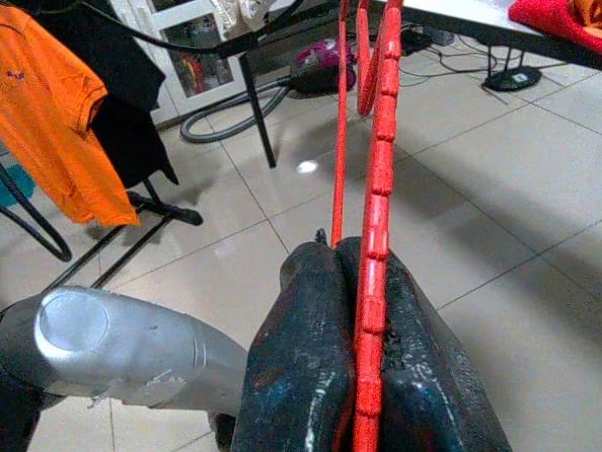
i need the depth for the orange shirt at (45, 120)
Approximately 975 mm
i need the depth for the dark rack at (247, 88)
Approximately 1176 mm
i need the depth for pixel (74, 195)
Approximately 1134 mm
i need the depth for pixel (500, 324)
Approximately 895 mm
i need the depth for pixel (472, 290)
Approximately 963 mm
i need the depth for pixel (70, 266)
Approximately 1264 mm
